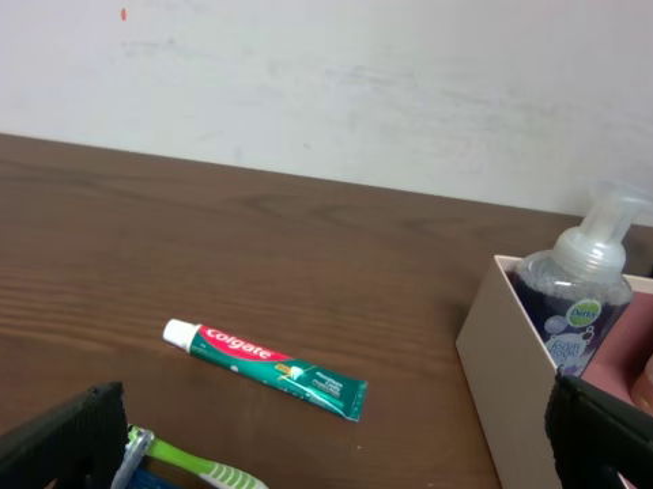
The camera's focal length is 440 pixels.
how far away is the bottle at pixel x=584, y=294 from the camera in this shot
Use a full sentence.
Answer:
The range from the camera to the bottle at pixel x=584, y=294 is 0.283 metres.
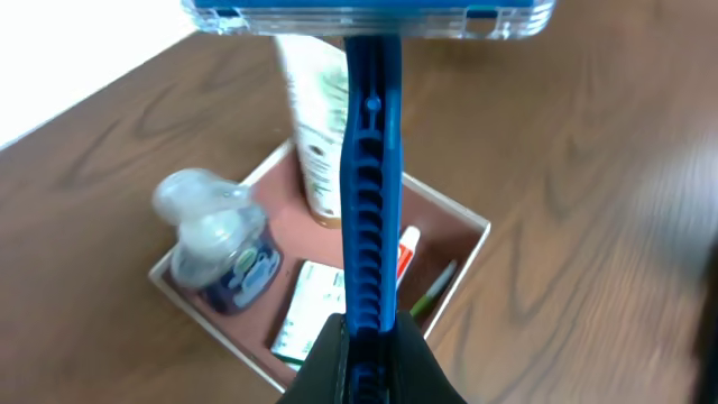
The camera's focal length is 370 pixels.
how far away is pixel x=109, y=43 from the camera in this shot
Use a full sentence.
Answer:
The range from the camera to pixel x=109, y=43 is 0.455 metres.
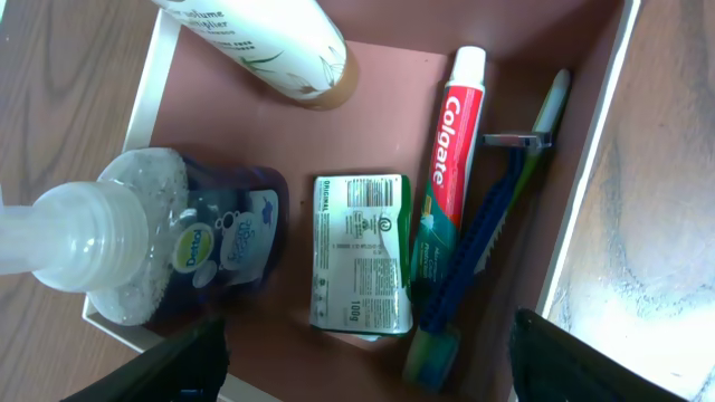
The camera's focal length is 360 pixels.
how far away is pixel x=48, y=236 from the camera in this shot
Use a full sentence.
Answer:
The range from the camera to pixel x=48, y=236 is 0.121 metres.
